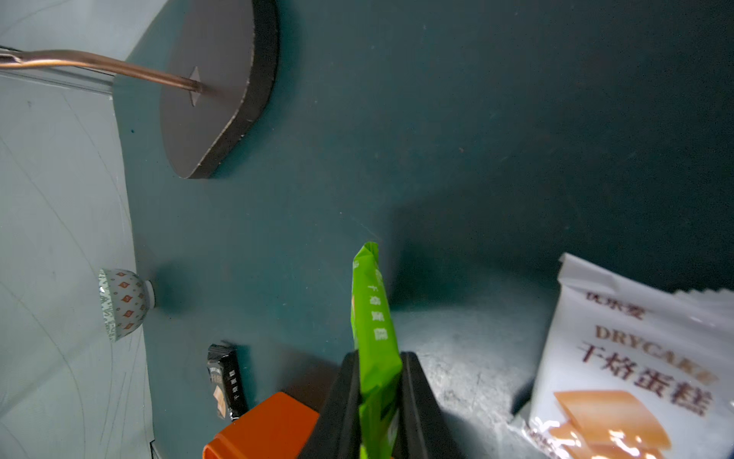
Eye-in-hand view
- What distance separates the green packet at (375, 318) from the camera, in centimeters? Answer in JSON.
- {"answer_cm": 9.3}
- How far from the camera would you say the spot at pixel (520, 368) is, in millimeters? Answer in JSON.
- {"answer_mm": 117}
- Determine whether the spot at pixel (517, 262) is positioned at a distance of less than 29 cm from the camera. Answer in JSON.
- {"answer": true}
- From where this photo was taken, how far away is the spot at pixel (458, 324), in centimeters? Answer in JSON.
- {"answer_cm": 13.3}
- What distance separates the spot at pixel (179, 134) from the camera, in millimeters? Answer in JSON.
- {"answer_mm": 276}
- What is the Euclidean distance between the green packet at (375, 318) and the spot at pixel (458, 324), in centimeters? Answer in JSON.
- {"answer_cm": 6.1}
